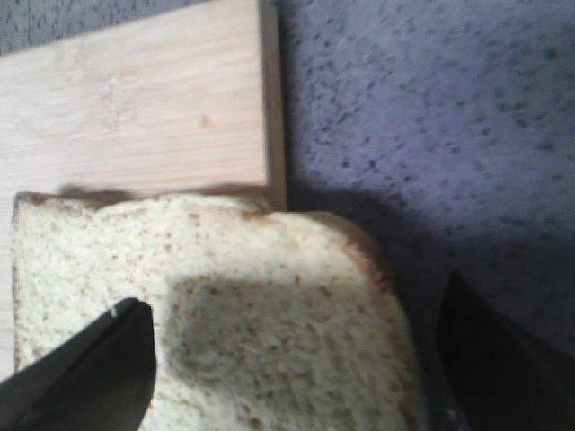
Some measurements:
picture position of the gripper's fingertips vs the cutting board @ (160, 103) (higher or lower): Lower
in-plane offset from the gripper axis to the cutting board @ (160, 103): Left: 50 millimetres, then up: 48 millimetres
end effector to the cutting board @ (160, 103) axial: 71 millimetres
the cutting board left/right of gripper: Left
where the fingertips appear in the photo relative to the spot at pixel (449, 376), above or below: Above
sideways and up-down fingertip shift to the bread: Left: 4 millimetres, then down: 8 millimetres
